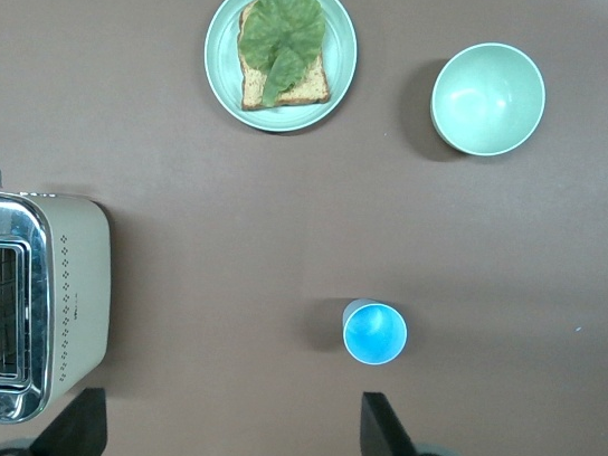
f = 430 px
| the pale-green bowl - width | 136 millimeters |
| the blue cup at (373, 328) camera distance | 591 millimeters |
